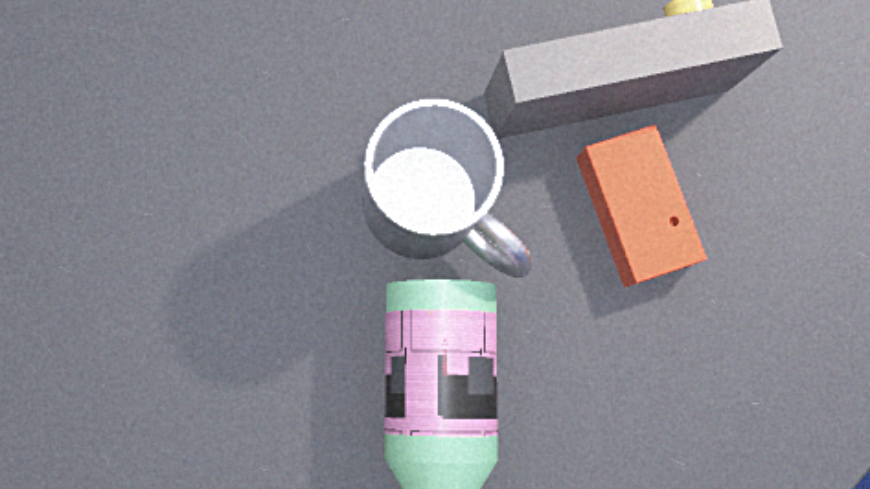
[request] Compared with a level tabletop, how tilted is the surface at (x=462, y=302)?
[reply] approximately 17 deg
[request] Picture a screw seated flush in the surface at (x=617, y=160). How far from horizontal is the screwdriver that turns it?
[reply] approximately 90 deg
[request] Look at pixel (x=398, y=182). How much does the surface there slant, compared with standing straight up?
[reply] approximately 90 deg
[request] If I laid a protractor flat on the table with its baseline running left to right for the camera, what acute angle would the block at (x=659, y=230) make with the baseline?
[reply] approximately 71 deg
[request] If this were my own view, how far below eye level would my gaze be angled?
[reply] approximately 81 deg
